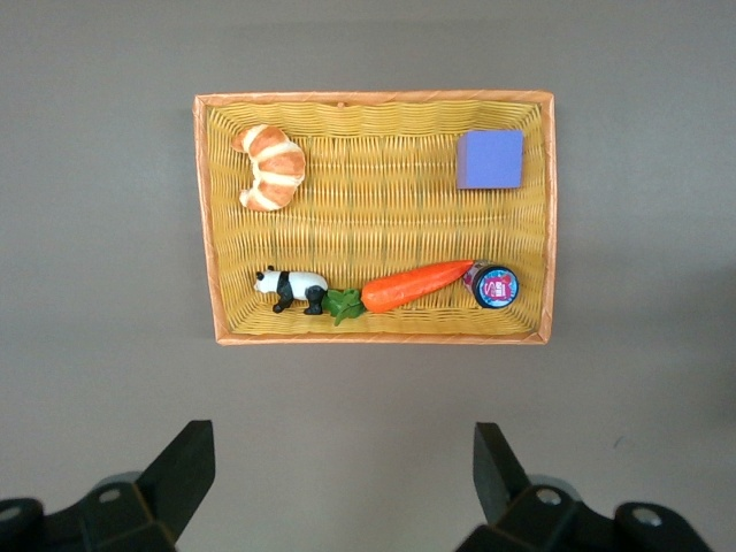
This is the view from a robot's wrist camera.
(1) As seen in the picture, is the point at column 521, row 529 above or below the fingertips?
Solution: below
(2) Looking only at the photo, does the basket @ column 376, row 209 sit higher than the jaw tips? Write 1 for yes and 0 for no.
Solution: 1
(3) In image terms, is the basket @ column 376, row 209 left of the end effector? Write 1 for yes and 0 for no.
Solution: 0
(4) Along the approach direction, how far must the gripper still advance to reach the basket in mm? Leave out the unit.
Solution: 404
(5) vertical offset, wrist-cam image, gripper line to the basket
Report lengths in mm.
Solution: up by 116
